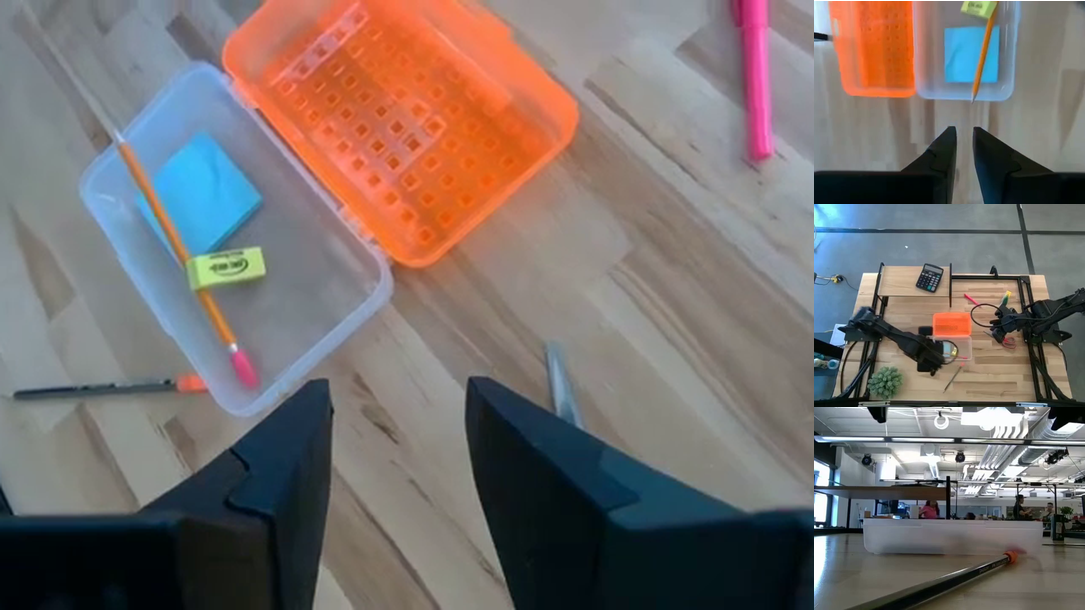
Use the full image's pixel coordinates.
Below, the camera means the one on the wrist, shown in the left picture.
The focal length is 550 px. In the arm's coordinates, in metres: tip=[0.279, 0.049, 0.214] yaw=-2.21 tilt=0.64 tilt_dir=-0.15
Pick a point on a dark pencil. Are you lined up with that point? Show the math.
Dark pencil: pixel (106, 389)
Spot straight below the gripper: (502, 410)
Error right in the image: about -0.270 m
Error up in the image: about 0.015 m
Image right, in the arm's axes = (cos(yaw), sin(yaw)) = (cos(-2.21), sin(-2.21)) = (-0.597, -0.803)
Image up, in the arm's axes = (-sin(yaw), cos(yaw)) = (0.803, -0.597)
Move = error right * image right + error up * image up = -0.270 * (-0.597, -0.803) + 0.015 * (0.803, -0.597) = (0.173, 0.208) m
Goal = tip + move = (0.279, 0.049) + (0.173, 0.208) = (0.452, 0.257) m
Length of the move = sqrt(0.173^2 + 0.208^2) = 0.271 m
Lined up (within 0.02 m)? 0.271 >= 0.02, so no
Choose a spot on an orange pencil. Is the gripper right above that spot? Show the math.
Orange pencil: pixel (178, 254)
Spot straight below the gripper: (502, 410)
Error right in the image: about -0.211 m
Error up in the image: about 0.106 m
Image right, in the arm's axes = (cos(yaw), sin(yaw)) = (cos(-2.21), sin(-2.21)) = (-0.597, -0.803)
Image up, in the arm's axes = (-sin(yaw), cos(yaw)) = (0.803, -0.597)
Move = error right * image right + error up * image up = -0.211 * (-0.597, -0.803) + 0.106 * (0.803, -0.597) = (0.211, 0.106) m
Goal = tip + move = (0.279, 0.049) + (0.211, 0.106) = (0.490, 0.155) m
Length of the move = sqrt(0.211^2 + 0.106^2) = 0.236 m
Lined up (within 0.02 m)? 0.236 >= 0.02, so no
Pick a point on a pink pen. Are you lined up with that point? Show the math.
Pink pen: pixel (756, 75)
Spot straight below the gripper: (502, 410)
Error right in the image: about 0.146 m
Error up in the image: about 0.184 m
Image right, in the arm's axes = (cos(yaw), sin(yaw)) = (cos(-2.21), sin(-2.21)) = (-0.597, -0.803)
Image up, in the arm's axes = (-sin(yaw), cos(yaw)) = (0.803, -0.597)
Move = error right * image right + error up * image up = 0.146 * (-0.597, -0.803) + 0.184 * (0.803, -0.597) = (0.061, -0.227) m
Goal = tip + move = (0.279, 0.049) + (0.061, -0.227) = (0.340, -0.178) m
Length of the move = sqrt(0.061^2 + (-0.227)^2) = 0.235 m
Lined up (within 0.02 m)? 0.235 >= 0.02, so no
